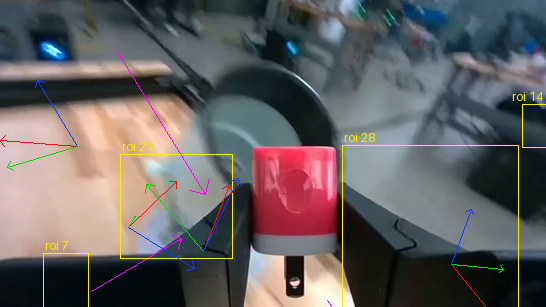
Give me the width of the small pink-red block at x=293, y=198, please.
2.8 cm
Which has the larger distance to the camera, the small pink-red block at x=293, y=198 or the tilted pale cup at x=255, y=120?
the tilted pale cup
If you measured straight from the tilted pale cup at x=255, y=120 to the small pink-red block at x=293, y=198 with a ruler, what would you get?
14.4 cm
